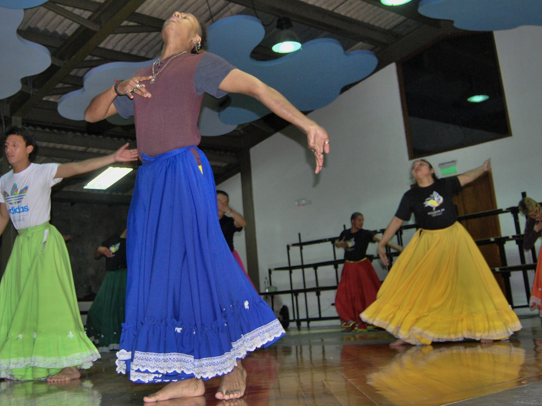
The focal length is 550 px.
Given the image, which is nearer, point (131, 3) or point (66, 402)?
point (66, 402)

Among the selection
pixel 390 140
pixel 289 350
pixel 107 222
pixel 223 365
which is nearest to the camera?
pixel 223 365

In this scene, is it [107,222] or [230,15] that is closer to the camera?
[230,15]

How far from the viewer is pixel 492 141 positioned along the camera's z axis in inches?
337

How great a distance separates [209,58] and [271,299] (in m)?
8.80

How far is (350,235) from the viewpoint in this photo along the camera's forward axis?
7.84 metres

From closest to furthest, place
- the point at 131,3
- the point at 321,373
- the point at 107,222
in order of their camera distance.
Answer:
the point at 321,373 < the point at 131,3 < the point at 107,222

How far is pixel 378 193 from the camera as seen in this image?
9.73 metres

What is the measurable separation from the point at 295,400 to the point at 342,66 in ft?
21.0

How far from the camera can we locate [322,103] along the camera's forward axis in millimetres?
8787

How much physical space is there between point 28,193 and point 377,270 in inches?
283

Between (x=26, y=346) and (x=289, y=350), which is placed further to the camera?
(x=289, y=350)

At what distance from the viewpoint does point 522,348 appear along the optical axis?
3.10 meters

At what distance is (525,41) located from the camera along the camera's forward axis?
8394 millimetres

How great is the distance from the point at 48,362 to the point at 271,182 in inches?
345

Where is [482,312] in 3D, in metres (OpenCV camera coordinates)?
(1.50, 0.78, 3.92)

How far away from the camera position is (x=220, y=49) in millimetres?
6346

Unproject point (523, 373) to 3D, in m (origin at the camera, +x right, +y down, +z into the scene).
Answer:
(0.93, 0.63, 2.03)

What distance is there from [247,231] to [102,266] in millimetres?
4031

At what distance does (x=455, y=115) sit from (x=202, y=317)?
7.92 m

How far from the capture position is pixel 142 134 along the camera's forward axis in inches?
81.9

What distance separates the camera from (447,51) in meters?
9.08

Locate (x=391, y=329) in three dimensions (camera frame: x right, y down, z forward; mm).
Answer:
(883, 926, 4044)
